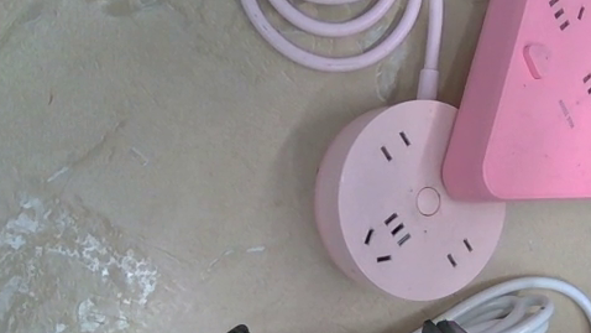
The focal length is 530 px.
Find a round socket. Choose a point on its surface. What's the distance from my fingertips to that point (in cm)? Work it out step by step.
Where the fingertips would meet: at (346, 329), depth ≈ 14.8 cm
Round socket: at (408, 238), depth ≈ 26.3 cm
Ahead = object depth − fingertip depth = 26.3 − 14.8 = 11.5 cm
Right of the fingertips ≈ 2.4 cm
Down from the fingertips ≈ -2.6 cm
Straight-line distance = √(ahead² + right² + down²) = √(11.5² + 2.4² + (-2.6)²) = 12.0 cm
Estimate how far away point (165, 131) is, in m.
0.26
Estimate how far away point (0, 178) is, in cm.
24.3
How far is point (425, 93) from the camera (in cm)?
27.5
